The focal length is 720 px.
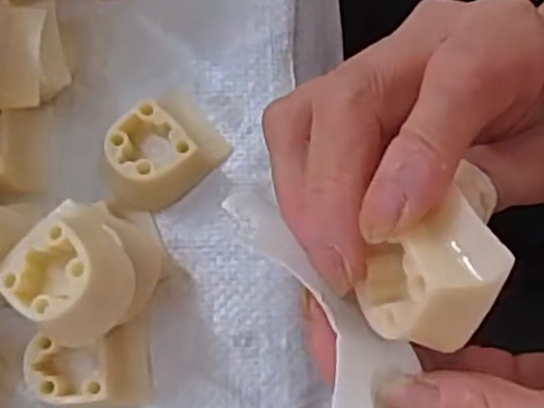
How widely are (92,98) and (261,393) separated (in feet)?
0.46

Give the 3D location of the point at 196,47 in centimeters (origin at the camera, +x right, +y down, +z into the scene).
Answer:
(-3.0, -6.6, 31.5)

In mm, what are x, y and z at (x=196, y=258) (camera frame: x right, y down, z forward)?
(-29, 22, 294)

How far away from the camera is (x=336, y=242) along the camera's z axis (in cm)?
17.6

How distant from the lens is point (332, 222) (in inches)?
6.91

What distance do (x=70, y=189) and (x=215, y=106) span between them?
0.07 meters

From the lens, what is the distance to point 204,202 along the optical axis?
0.30m

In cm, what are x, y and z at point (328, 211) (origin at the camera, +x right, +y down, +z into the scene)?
(1.4, 0.2, 17.6)

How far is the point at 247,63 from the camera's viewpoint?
0.31 m

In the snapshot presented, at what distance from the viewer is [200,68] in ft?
1.03

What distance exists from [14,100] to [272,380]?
0.14 m

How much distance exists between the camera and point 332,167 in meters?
0.17

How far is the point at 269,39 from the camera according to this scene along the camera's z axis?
0.31 m

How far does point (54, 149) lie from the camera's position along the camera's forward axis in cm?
31.1

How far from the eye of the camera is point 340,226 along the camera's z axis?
0.574 feet
